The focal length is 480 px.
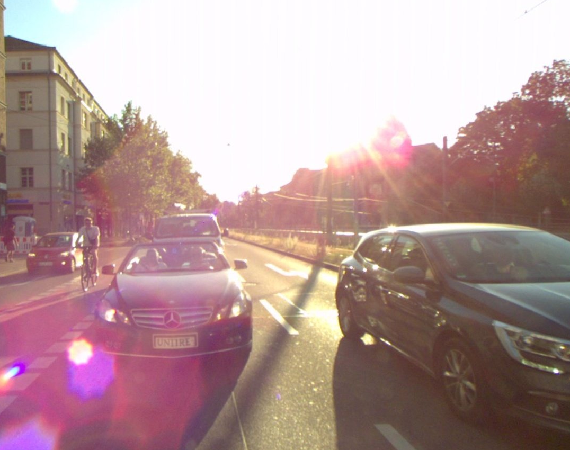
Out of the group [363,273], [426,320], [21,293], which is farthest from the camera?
[21,293]

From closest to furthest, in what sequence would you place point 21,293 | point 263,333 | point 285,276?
point 263,333
point 21,293
point 285,276

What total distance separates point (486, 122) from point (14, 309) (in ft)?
228

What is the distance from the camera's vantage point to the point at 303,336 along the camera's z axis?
710 centimetres

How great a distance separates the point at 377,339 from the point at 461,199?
6571 centimetres

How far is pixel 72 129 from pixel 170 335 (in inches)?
1792

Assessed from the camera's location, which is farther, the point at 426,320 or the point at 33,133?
the point at 33,133

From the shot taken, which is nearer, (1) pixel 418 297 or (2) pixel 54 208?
(1) pixel 418 297

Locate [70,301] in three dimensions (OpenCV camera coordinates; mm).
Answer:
(-4993, 1771, 10310)

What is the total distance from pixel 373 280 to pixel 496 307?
5.75 feet

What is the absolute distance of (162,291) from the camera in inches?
213

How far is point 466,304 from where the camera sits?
13.6 ft

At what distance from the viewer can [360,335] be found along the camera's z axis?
584 centimetres

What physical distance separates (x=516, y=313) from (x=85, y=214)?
167 feet

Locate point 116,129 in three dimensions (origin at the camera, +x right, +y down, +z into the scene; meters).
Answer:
(-15.06, -8.39, 40.41)

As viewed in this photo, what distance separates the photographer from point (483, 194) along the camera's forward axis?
239 ft

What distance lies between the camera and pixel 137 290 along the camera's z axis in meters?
5.71

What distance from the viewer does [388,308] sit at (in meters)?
4.96

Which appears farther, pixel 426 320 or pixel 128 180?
pixel 128 180

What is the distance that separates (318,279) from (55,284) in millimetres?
7819

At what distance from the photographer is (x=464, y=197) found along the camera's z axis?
221ft

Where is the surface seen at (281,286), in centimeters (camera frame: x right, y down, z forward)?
(-26, 159, 1259)

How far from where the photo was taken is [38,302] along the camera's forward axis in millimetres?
10162
